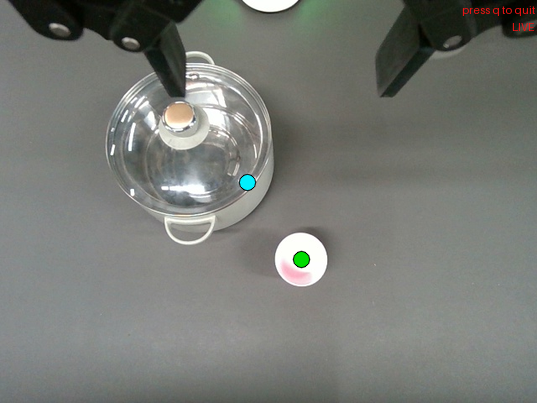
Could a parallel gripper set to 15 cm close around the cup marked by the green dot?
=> Yes.
